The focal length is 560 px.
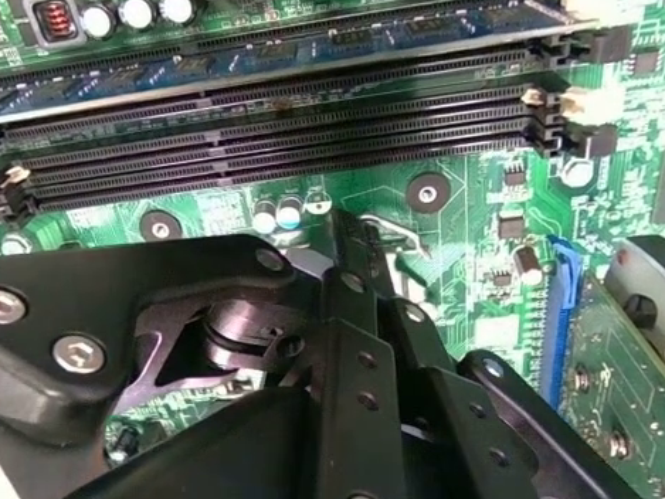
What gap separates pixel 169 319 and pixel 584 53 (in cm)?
9.8

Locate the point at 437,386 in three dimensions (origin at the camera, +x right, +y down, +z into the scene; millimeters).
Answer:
(18, 24, 97)

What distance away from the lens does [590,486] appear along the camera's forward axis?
0.093 meters

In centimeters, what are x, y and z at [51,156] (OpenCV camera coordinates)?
(-7.2, -2.4, 14.1)

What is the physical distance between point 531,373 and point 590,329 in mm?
46

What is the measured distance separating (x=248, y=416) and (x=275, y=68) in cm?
6.3

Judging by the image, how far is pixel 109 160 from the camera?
143 millimetres

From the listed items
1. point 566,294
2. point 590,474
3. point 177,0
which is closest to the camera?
point 590,474

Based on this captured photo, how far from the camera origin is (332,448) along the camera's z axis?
71 millimetres

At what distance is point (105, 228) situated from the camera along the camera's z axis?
159mm

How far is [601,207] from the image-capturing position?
157 mm

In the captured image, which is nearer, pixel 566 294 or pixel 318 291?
pixel 318 291

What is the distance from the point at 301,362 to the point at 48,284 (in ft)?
0.142

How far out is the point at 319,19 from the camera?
0.428ft

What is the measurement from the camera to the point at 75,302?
7.7cm

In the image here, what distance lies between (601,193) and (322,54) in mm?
90

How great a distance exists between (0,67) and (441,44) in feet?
0.345

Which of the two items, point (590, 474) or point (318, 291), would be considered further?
point (318, 291)

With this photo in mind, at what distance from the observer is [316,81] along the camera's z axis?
133mm

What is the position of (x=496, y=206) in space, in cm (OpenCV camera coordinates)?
(4.5, -1.2, 15.6)

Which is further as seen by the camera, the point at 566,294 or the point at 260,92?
the point at 566,294

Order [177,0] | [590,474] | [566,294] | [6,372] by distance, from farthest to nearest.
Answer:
[566,294] → [177,0] → [590,474] → [6,372]

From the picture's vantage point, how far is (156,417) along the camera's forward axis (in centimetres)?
19.9
